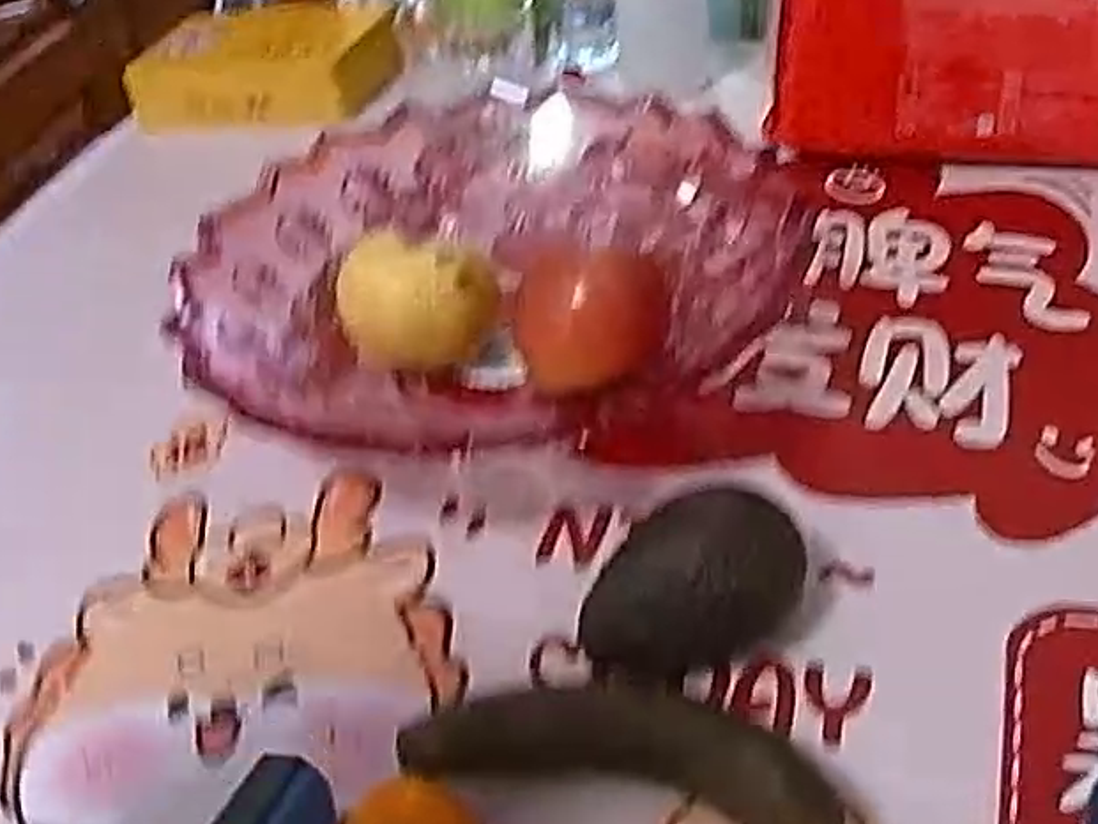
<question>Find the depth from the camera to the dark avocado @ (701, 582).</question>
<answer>338mm</answer>
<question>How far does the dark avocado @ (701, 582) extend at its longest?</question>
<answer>79mm</answer>
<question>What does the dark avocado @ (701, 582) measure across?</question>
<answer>54mm</answer>
